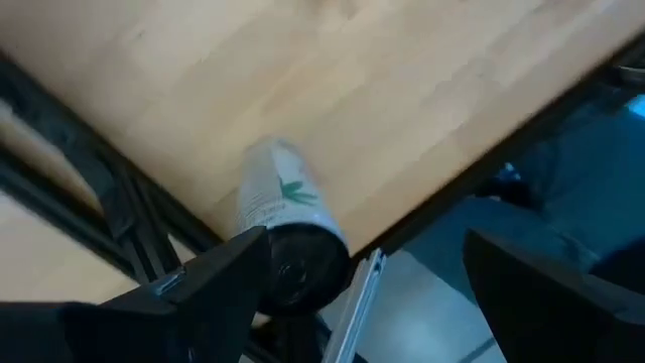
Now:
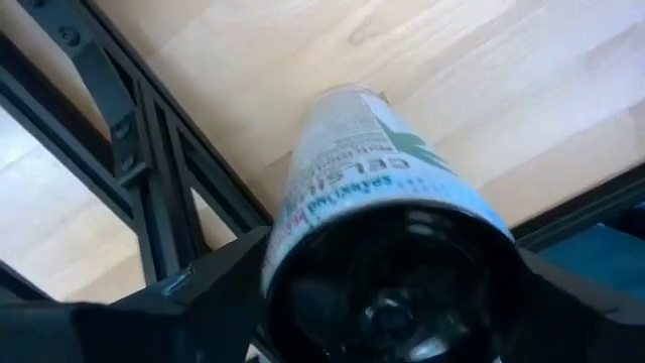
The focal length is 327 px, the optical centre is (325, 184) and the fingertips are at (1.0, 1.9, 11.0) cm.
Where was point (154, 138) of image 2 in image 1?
[134, 200]
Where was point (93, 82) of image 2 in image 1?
[83, 168]
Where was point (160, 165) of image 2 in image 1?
[142, 217]
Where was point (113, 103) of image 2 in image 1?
[99, 181]
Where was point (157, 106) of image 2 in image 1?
[130, 176]
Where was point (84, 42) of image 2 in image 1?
[71, 141]
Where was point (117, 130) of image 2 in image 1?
[105, 200]
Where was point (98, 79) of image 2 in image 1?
[86, 165]
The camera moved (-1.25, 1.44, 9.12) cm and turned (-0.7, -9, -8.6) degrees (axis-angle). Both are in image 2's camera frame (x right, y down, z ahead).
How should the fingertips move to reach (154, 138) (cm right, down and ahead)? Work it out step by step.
Same point in image 1: (134, 200)
Lens distortion: small
With the camera's turn undone = (134, 200) rotated by (0.7, 9, 8.6) degrees = (197, 172)
Shift in x = 197 − 154 = 43 px
Pixels from centre = 197 − 325 = -128 px
Depth = (focal length × move right − pixels from centre × move ahead) / shift = (327 × (-1.25) − (-128) × 9.12) / 43 = (-408.75 − (-1167.36)) / 43 = 758.61 / 43 = 17.6 cm
Right of the camera = (x − centre x) × depth / focal length = (154 − 325) × 17.6 / 327 = -9.2 cm
Down from the camera = (y − centre y) × depth / focal length = (138 − 184) × 17.6 / 327 = -2.5 cm
From the fingertips = (right, down, depth) − fingertips = (-9.2, -2.5, 17.6) − (1.0, 1.9, 11.0) = (-10.2, -4.4, 6.6) cm
Would closing now pinch that exact spot? no
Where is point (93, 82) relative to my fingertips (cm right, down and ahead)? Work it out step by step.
Same point in image 1: (83, 168)
Lens distortion: small
With the camera's turn undone = (83, 168) rotated by (0.7, 9, 8.6) degrees = (159, 137)
Shift in x = 159 − 93 = 66 px
Pixels from centre = 159 − 325 = -166 px
Depth = (focal length × move right − pixels from centre × move ahead) / shift = (327 × (-1.25) − (-166) × 9.12) / 66 = (-408.75 − (-1513.92)) / 66 = 1105.17 / 66 = 16.7 cm
Right of the camera ≈ -12.0 cm
Down from the camera ≈ -5.3 cm
From the fingertips = (right, down, depth) − fingertips = (-12.0, -5.3, 16.7) − (1.0, 1.9, 11.0) = (-13.0, -7.2, 5.7) cm
Would closing now pinch that exact spot? no
